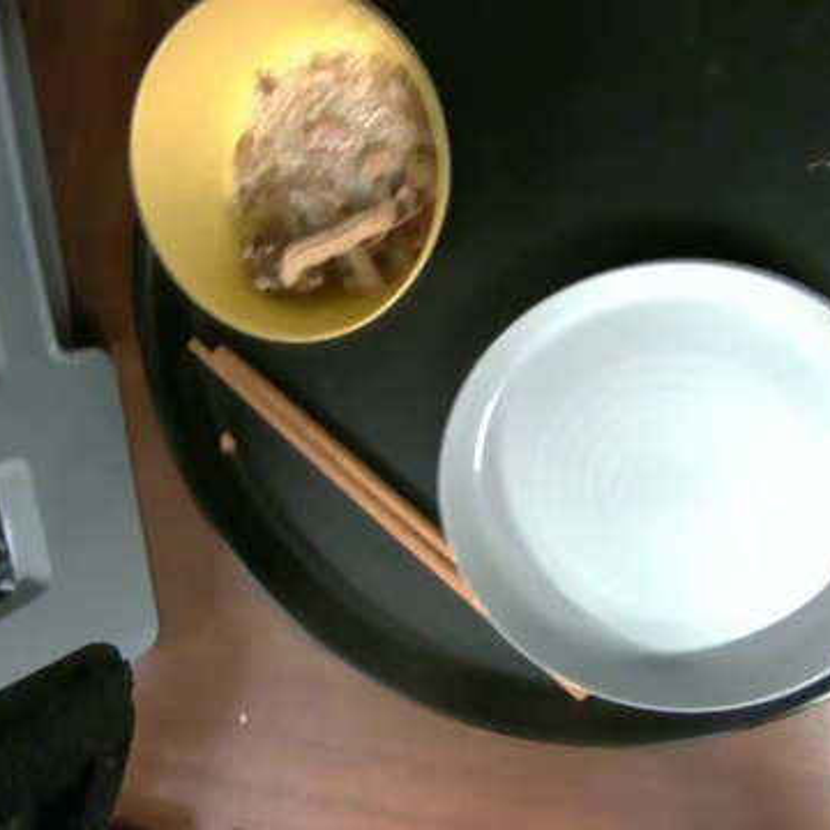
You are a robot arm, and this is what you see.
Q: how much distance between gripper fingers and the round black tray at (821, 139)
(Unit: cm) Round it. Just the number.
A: 24
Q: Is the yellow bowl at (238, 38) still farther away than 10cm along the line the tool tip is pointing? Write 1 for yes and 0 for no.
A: 1
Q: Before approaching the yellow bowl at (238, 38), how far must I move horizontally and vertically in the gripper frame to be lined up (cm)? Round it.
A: left 9, then up 8
